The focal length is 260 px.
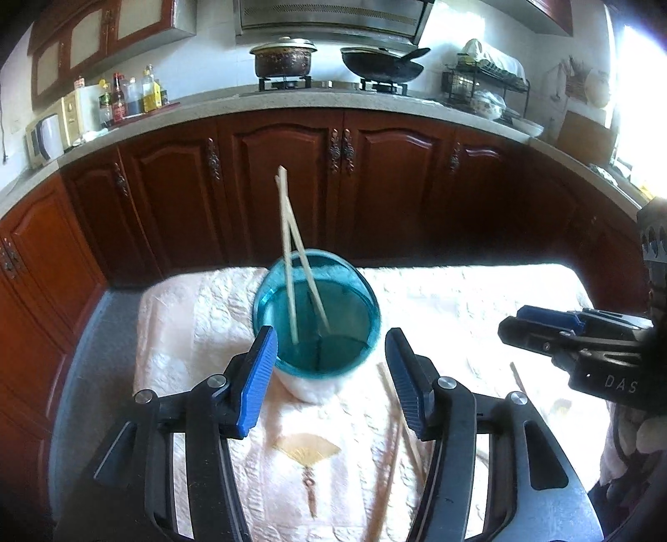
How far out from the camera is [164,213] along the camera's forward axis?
0.821m

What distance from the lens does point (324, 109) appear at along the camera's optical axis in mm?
669

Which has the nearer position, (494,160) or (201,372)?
(201,372)

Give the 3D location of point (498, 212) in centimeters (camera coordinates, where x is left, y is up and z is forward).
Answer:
(-78.2, 28.0, 98.7)

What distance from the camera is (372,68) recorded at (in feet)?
2.385

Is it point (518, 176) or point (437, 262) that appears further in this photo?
point (437, 262)

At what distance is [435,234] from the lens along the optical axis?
1047 millimetres

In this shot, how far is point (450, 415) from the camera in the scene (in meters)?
0.061

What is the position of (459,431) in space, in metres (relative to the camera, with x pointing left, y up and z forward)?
(-0.035, -0.043, 0.054)

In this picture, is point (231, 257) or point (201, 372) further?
point (231, 257)

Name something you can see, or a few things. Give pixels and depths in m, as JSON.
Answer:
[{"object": "translucent teal round holder", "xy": [314, 319], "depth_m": 0.278}]

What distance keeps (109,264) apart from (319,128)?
1.146 metres

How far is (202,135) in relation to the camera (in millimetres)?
665

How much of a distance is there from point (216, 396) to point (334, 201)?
34.74 inches

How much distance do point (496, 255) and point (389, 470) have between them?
1216 millimetres

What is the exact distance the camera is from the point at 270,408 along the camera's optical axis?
27.2 cm

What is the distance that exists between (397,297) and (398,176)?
63.3 cm

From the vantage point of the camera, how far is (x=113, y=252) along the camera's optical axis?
2.885 ft
